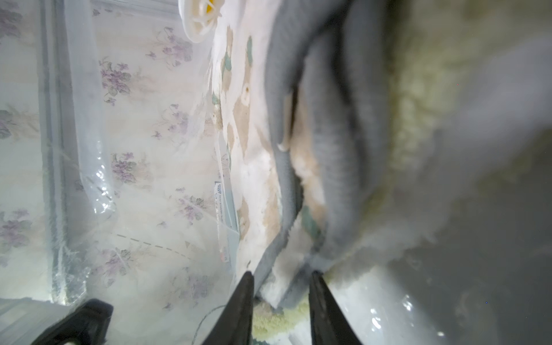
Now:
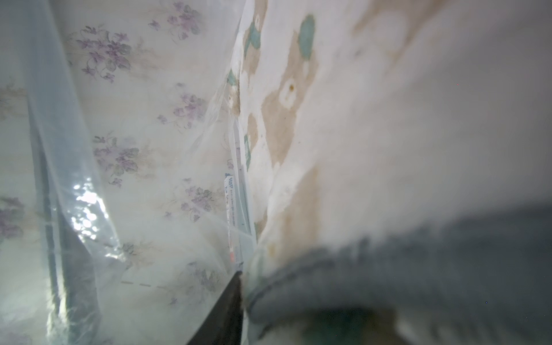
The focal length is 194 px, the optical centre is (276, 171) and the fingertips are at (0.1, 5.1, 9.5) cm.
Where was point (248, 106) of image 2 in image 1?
[226, 117]
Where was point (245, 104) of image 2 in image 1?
[225, 117]
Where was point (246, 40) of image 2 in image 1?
[223, 66]
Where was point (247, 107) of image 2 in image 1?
[226, 119]
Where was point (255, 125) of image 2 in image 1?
[231, 131]
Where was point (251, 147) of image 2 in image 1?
[231, 150]
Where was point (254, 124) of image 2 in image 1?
[231, 131]
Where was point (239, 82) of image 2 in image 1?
[220, 101]
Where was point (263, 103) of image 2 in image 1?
[233, 108]
